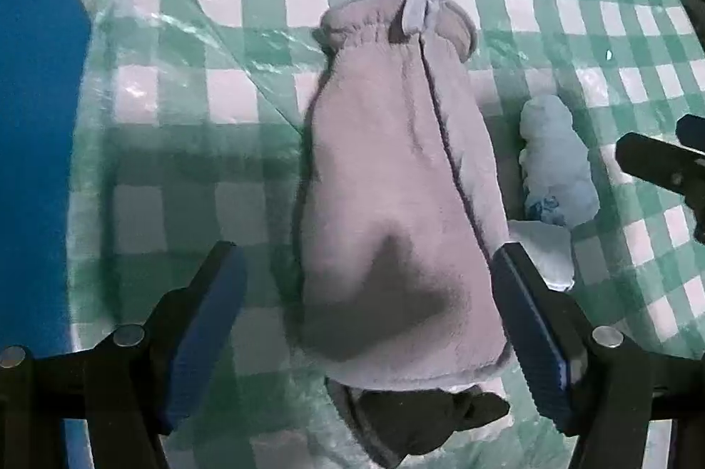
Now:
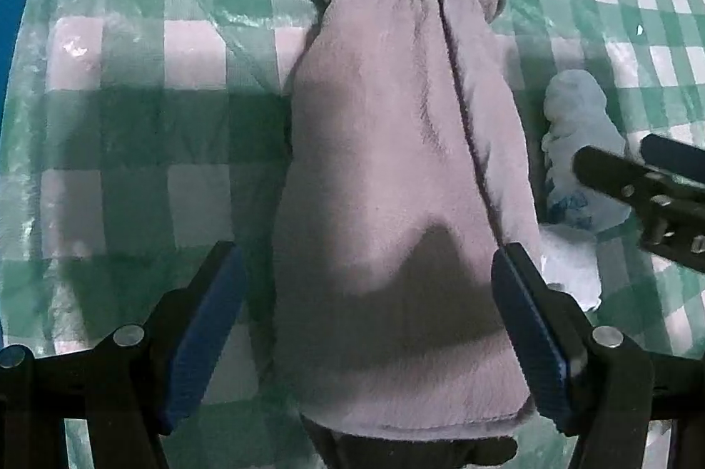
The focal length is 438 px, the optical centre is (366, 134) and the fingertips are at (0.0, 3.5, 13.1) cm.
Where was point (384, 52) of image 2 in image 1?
[380, 89]
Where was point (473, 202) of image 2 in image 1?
[456, 205]
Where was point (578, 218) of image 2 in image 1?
[552, 217]
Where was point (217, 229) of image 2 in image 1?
[255, 232]
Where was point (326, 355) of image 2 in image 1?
[344, 327]
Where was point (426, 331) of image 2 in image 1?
[422, 301]
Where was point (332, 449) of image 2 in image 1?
[351, 408]
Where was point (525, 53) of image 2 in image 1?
[501, 83]
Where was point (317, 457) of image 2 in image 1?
[339, 418]
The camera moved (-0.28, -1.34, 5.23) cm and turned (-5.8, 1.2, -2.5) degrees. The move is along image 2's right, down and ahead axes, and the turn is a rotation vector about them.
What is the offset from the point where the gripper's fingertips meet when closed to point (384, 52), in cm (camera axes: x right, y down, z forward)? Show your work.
Match in image 1: (380, 89)
Lens distortion: small
With the camera's turn undone = (380, 89) rotated by (5.8, -1.2, 2.5) degrees = (374, 44)
Parallax in x = 374 - 384 = -10 px
Pixels from centre = 374 - 366 = 8 px
Depth = (focal length * move right - pixels from centre * move ahead) / parallax = (438 * (-0.28) - 8 * 5.23) / (-10) = (-122.64 - 41.84) / (-10) = -164.48 / (-10) = 16.4 cm
Right of the camera = (x - centre x) * depth / focal length = (384 - 366) * 16.4 / 438 = 0.7 cm
Down from the camera = (y - centre y) * depth / focal length = (52 - 134) * 16.4 / 438 = -3.1 cm
Offset = (right, down, depth) - fingertips = (0.7, -3.1, 16.4) - (0.0, 3.5, 13.1) = (0.7, -6.6, 3.3) cm
Would closing now pinch that exact spot? no
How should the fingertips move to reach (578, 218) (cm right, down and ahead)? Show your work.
Match in image 1: (552, 217)
Lens distortion: too large to triangulate
Depth by eye ≈ 21.4 cm
Right of the camera ≈ 11.5 cm
Down from the camera ≈ 4.6 cm
Offset = (right, down, depth) - fingertips = (11.5, 4.6, 21.4) - (0.0, 3.5, 13.1) = (11.5, 1.1, 8.3) cm
Would closing now pinch that exact spot? no
